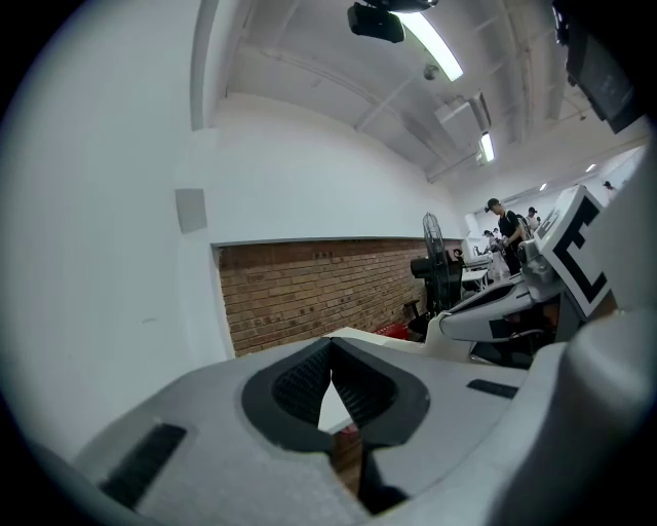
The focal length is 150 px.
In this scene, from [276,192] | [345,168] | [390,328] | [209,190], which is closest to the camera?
[209,190]

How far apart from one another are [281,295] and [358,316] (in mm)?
718

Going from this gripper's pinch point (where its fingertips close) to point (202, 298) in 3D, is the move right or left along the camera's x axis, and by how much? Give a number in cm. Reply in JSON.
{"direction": "left", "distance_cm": 63.6}

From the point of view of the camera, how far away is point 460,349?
0.396ft

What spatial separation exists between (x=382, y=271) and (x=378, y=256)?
0.573 feet

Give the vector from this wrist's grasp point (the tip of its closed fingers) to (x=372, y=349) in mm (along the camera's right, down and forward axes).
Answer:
(18, 0, -26)

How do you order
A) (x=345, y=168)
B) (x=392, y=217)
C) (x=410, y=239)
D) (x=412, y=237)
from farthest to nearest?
(x=410, y=239) > (x=412, y=237) > (x=392, y=217) > (x=345, y=168)

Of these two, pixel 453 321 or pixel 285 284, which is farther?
pixel 285 284

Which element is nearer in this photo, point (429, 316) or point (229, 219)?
point (229, 219)

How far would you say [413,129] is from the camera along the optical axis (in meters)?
2.001

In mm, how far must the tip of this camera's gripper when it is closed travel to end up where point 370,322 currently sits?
1440

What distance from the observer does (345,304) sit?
1.301 metres

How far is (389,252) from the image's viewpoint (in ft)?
5.835

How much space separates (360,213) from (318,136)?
0.987m

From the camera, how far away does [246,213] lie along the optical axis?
2.932 feet

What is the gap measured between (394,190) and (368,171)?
51.6cm

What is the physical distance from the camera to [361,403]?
0.069 m

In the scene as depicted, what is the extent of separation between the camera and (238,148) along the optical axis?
3.032 ft

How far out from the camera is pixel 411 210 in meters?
2.081

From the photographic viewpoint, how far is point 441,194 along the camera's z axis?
3.420 m

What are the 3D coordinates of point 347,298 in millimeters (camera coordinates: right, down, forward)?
(167, 321, 1326)

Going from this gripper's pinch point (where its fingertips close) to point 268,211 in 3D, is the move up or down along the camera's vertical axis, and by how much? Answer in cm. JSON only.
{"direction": "up", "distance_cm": 39.3}

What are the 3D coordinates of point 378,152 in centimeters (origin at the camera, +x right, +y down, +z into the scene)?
(76.0, -166.4, 201.7)

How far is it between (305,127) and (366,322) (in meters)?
2.085

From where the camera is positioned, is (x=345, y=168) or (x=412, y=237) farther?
(x=412, y=237)

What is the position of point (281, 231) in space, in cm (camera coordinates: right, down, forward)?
(-31.0, -20.1, 99.9)

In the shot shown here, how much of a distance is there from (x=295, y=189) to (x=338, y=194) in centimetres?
41.5
